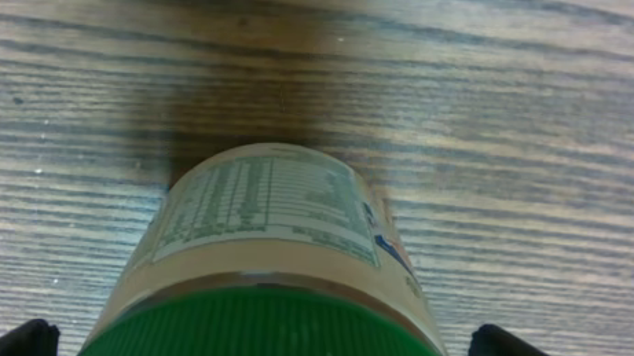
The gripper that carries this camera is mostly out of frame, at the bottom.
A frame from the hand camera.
required fingertip move to reach the green-lidded jar near (266, 333) (inches; count right and up and forward as positive): [0, 1, -1]
